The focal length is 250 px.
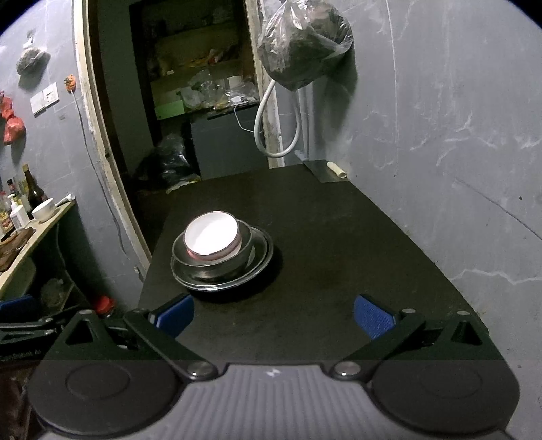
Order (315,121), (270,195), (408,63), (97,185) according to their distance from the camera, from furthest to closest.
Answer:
(97,185) → (315,121) → (270,195) → (408,63)

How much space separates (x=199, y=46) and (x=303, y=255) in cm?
209.9

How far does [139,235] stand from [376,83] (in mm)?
1155

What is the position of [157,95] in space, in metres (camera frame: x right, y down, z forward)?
(-1.012, -1.184, 1.748)

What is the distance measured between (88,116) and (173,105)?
1171mm

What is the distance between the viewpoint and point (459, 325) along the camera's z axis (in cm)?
6.9

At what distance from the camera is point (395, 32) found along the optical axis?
281 mm

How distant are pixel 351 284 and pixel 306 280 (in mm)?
66

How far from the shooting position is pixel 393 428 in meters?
0.033

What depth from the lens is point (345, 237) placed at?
1.452 ft

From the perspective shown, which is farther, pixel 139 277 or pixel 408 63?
pixel 139 277

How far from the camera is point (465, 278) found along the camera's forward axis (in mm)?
286

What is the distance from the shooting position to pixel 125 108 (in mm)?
1559

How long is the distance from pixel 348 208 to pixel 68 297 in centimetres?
130.9

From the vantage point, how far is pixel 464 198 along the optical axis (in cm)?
26.9

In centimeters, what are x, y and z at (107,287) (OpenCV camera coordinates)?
(-95.2, 30.5, 116.6)

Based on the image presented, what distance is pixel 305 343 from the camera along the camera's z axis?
0.906 feet

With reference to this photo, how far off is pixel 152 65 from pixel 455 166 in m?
2.261

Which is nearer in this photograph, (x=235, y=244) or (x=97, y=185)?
(x=235, y=244)

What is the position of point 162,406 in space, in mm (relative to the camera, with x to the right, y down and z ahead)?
(-23, 35, 39)

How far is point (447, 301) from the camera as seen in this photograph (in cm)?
28.4

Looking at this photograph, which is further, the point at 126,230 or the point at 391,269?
the point at 126,230

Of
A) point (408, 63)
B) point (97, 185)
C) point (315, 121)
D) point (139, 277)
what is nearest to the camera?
point (408, 63)
